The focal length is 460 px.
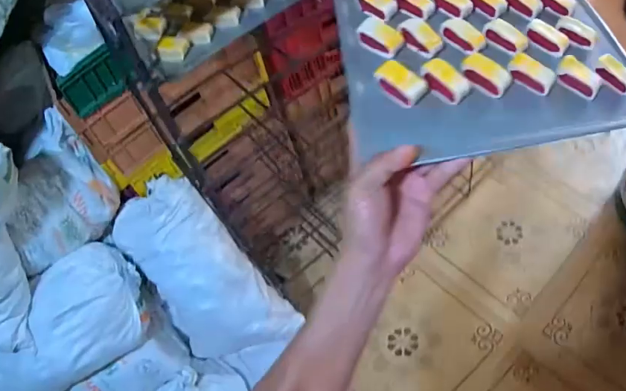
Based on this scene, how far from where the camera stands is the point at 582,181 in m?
1.622

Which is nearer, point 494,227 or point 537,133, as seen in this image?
point 537,133

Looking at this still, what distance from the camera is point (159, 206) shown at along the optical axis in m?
1.121

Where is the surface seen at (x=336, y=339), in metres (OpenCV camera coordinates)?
(0.018, 0.132, 0.404)

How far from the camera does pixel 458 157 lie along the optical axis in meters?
0.405

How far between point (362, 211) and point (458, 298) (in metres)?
1.288

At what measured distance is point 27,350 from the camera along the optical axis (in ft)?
3.061

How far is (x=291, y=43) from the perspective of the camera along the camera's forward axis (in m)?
1.277

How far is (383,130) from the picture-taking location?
414 mm

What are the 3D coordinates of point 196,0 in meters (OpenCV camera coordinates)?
(-0.191, -0.293, 0.653)

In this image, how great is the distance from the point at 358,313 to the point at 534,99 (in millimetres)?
265

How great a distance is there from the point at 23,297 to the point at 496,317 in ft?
4.672

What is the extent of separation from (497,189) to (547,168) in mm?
240

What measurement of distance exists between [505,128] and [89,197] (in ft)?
3.285

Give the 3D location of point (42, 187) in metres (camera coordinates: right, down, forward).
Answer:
(-0.674, 0.014, 0.998)

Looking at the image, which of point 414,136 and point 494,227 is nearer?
point 414,136

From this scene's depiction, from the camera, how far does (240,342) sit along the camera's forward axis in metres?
1.231

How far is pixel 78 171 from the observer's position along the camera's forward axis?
3.426 ft

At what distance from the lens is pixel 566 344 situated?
1317mm

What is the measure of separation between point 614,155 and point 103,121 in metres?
1.874
